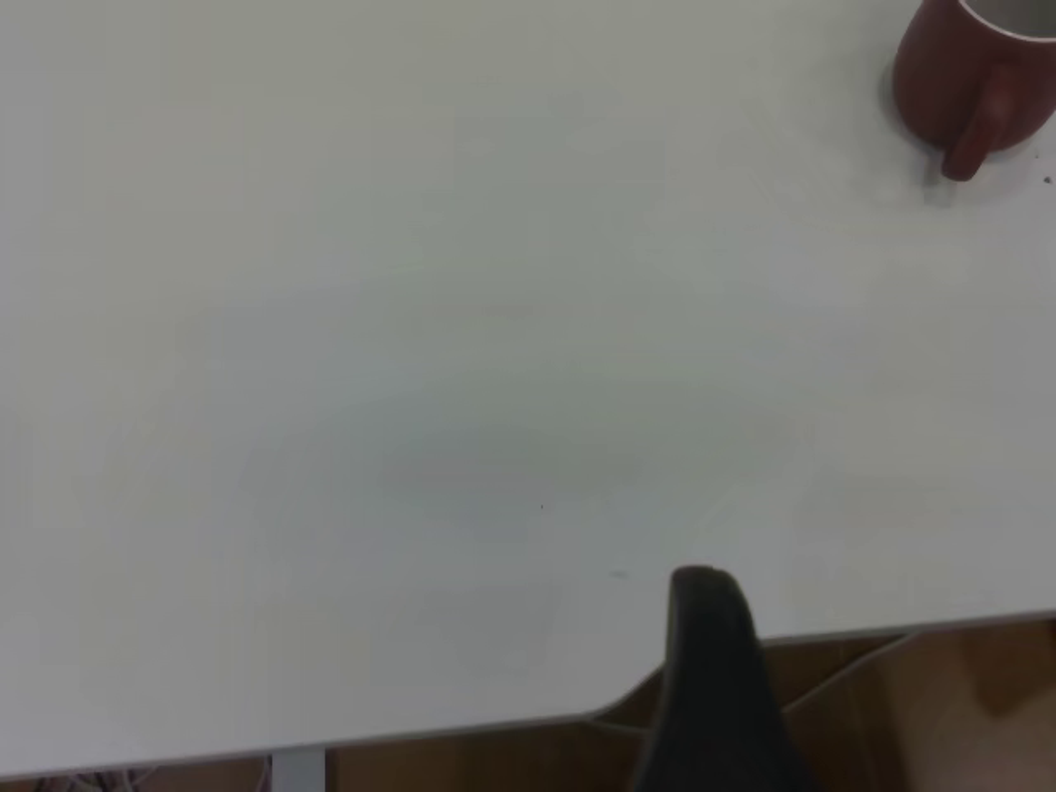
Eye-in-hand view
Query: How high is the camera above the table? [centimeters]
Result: 46.3 centimetres.
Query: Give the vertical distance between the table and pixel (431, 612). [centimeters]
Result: 0.0 centimetres.
